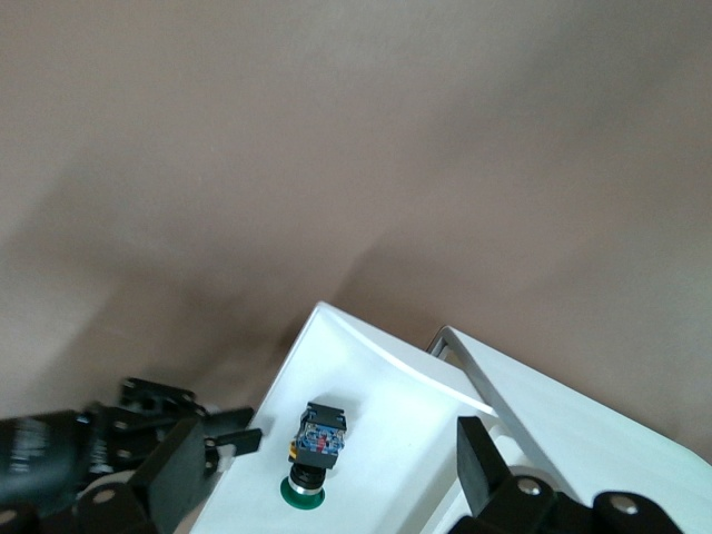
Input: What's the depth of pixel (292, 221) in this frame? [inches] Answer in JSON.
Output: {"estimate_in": 15.5}
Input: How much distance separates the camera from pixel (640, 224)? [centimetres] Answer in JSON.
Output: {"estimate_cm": 42.9}
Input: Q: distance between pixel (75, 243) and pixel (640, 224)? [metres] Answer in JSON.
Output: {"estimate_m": 0.538}
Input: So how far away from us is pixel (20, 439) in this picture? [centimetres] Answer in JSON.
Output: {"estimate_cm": 27.2}
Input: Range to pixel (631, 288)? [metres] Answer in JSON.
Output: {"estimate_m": 0.450}
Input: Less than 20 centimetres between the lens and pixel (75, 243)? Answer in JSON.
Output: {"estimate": false}
